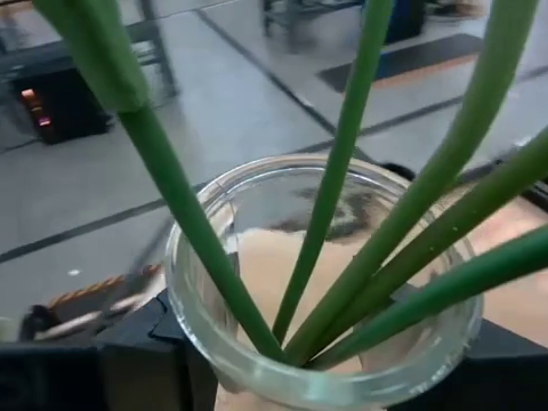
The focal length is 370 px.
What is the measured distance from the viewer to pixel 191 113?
2.73 m

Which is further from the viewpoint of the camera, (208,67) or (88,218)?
(208,67)

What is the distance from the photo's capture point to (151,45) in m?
2.99

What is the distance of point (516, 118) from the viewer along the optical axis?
2271mm

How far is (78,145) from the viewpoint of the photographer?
99.30 inches

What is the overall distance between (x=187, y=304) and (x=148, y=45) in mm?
3375

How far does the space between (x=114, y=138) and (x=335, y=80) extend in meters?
1.71

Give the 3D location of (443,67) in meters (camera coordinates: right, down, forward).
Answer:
(1.314, -1.068, 2.897)

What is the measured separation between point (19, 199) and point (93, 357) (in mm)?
2566

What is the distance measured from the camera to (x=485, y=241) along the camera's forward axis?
529 mm

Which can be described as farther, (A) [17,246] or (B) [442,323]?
(A) [17,246]

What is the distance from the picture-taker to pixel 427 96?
2.59m

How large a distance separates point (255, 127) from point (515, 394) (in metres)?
2.52

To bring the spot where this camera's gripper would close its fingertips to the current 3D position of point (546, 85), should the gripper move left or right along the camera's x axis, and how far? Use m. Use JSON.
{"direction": "right", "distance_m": 1.820}

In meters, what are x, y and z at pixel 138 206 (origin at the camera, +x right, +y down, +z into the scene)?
(-0.743, 0.003, 2.006)

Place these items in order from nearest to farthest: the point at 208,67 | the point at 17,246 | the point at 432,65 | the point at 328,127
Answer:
the point at 17,246
the point at 328,127
the point at 432,65
the point at 208,67

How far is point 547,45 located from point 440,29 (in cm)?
87.3

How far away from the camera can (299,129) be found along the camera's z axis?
96.18 inches

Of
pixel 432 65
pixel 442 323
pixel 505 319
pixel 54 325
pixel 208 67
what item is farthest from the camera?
pixel 208 67

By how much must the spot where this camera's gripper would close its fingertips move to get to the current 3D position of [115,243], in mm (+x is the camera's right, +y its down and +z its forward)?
(-796, 171, 1706)

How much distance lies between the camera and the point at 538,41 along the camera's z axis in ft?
9.86

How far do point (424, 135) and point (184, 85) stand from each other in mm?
1943

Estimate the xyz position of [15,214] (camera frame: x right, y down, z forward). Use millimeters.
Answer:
(-1464, 48, 2033)

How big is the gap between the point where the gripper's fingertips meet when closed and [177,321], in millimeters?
50

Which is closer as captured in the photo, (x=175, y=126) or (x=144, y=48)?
(x=175, y=126)

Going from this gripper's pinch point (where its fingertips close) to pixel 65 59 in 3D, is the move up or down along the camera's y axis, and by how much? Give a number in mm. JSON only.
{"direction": "up", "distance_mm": 999}

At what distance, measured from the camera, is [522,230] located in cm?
54.1
